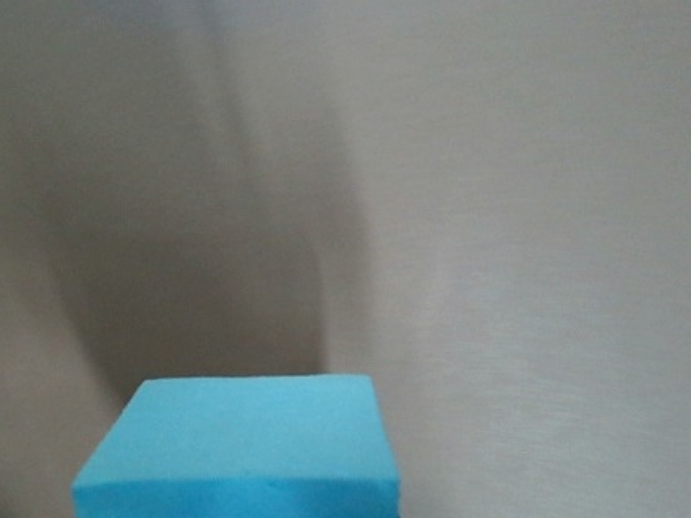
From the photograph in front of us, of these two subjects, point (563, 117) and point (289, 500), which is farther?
point (563, 117)

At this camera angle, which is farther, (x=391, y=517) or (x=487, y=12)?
(x=487, y=12)

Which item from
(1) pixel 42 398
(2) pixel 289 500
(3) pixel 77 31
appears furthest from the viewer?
(1) pixel 42 398

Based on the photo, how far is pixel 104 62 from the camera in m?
0.183

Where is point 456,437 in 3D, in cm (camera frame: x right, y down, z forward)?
(3.6, 5.9, 20.7)

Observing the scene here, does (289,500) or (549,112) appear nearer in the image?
(289,500)

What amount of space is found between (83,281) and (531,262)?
0.140m

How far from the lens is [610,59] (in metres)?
0.186

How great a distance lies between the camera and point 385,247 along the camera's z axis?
0.195m

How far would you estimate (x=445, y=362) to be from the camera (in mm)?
202

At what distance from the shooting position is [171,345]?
0.199m

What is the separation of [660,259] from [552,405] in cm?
5.5

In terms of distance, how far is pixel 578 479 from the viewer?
210mm

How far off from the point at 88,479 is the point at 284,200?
103 millimetres

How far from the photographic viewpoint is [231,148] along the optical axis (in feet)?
0.617

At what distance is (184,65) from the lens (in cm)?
18.4

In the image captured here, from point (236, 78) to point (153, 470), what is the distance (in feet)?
0.380

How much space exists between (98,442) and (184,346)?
0.048 m

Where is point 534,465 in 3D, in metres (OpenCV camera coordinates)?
(0.062, 0.069, 0.209)

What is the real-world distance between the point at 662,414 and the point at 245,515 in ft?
0.498

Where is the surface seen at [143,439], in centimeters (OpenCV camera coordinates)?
(-4.2, 3.7, 12.5)

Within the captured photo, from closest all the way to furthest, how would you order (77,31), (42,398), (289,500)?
(289,500)
(77,31)
(42,398)

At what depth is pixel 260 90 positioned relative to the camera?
0.185 meters
